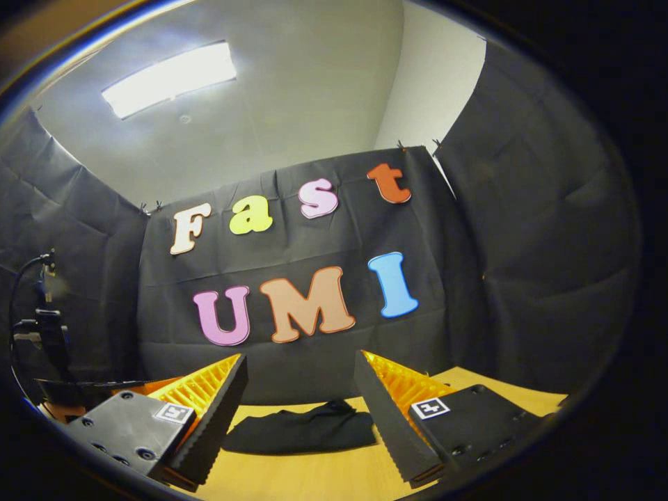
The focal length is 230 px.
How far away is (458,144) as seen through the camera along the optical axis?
1.137 metres

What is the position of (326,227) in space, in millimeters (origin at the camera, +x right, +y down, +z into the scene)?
(-32, -129, 1109)

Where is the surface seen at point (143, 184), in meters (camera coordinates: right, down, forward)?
(-2.163, -0.978, 1.921)

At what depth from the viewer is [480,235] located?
1.063 metres

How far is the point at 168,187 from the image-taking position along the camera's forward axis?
7.156ft

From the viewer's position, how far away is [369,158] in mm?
1311

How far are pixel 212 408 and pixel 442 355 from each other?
103.2 cm

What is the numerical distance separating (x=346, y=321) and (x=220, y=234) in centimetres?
79.7

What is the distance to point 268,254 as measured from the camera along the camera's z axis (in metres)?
1.047

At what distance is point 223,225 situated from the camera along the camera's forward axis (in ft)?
3.654

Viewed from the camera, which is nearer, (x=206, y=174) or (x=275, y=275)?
(x=275, y=275)

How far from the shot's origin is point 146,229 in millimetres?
1042

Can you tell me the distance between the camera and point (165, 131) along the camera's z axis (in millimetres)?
1498

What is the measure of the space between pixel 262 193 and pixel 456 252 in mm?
1078

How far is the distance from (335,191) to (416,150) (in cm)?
72.4

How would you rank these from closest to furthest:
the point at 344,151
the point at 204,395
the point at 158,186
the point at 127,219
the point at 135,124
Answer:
the point at 204,395 → the point at 127,219 → the point at 135,124 → the point at 158,186 → the point at 344,151

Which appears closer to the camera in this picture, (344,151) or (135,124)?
(135,124)

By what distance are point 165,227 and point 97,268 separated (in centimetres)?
55.2

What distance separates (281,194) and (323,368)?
0.993 m

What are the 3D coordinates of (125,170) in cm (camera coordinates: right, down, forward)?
(-218.5, -111.8, 159.0)

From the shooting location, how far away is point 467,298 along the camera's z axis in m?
0.951

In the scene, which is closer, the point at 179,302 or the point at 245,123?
the point at 179,302

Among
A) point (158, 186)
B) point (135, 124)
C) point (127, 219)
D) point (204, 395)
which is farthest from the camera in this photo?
point (158, 186)
